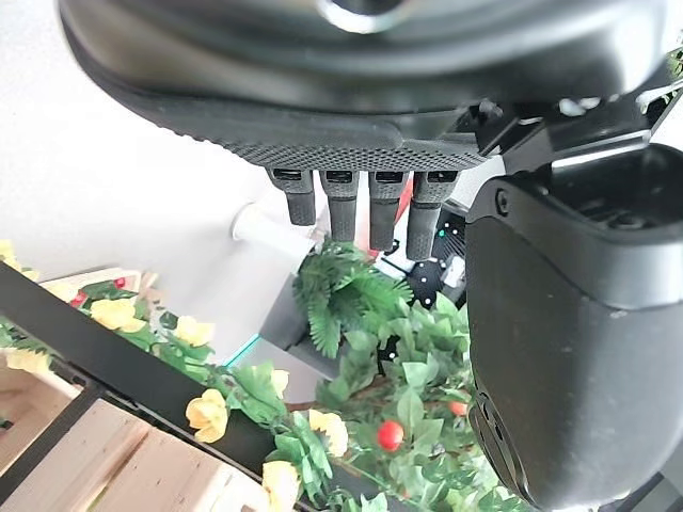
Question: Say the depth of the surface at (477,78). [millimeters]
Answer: 49mm

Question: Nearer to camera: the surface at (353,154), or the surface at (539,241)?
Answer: The surface at (539,241)

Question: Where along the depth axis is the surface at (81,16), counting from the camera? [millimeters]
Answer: 47mm

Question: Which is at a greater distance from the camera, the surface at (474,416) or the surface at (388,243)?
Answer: The surface at (388,243)

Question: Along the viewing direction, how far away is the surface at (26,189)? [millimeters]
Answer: 764mm

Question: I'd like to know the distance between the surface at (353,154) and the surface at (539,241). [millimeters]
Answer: 49mm

